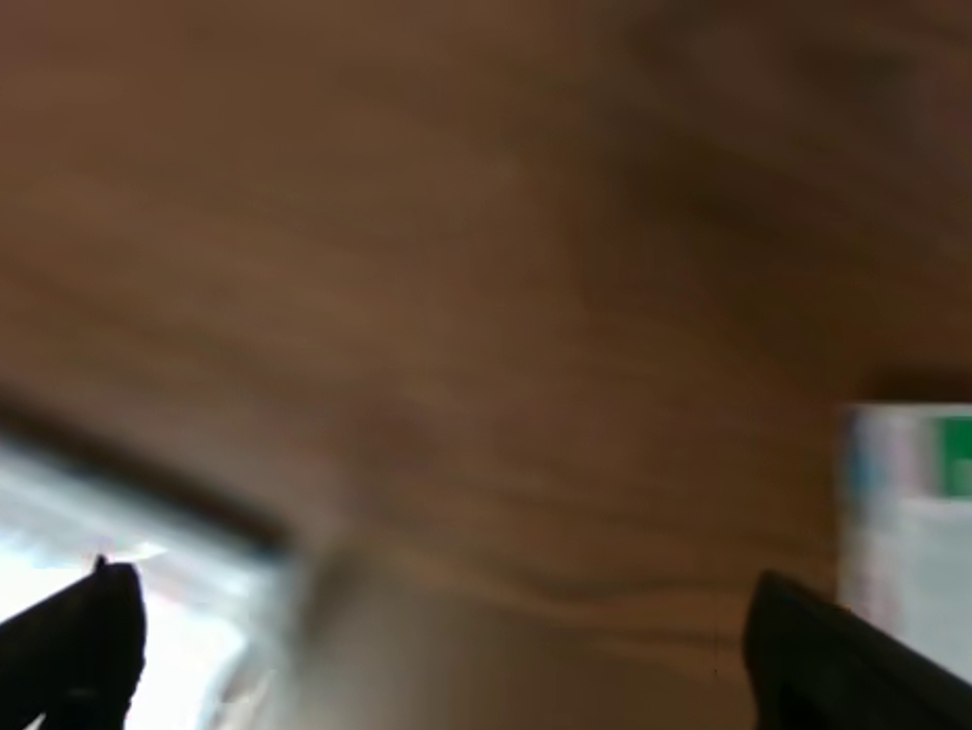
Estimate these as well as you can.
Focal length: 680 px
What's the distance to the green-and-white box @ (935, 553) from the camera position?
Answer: 265 millimetres.
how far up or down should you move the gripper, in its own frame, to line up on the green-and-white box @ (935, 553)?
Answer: Down 103 millimetres.
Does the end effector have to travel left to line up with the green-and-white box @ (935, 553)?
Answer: Nope.
